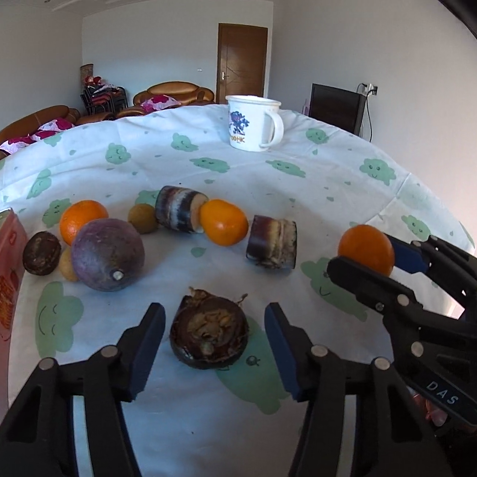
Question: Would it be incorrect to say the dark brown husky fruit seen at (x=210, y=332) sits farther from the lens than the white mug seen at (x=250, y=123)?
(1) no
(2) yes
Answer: (2) yes

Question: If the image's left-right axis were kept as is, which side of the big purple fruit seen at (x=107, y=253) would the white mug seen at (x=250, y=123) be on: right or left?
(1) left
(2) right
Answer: (2) right

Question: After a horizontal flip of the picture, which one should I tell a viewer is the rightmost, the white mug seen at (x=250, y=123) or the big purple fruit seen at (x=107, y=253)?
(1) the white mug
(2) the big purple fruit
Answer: (2) the big purple fruit

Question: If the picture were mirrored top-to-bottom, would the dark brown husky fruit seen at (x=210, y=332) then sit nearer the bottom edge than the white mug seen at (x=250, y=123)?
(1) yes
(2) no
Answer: (2) no

